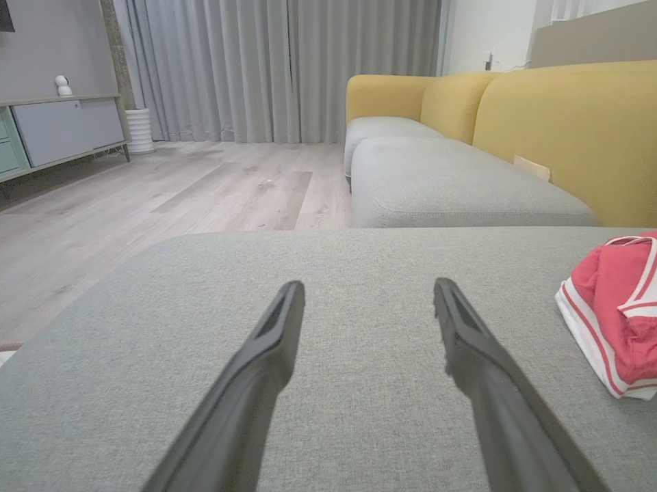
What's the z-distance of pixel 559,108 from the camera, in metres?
About 0.954 metres.
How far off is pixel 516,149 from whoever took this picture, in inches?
The camera is 47.6 inches from pixel 516,149.
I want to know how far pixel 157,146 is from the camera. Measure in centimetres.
Maybe 359.3 centimetres.
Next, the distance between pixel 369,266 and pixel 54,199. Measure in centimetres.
They're about 226.1 centimetres apart.
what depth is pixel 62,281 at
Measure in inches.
Roughly 46.2 inches.
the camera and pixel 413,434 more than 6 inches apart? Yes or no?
Yes.
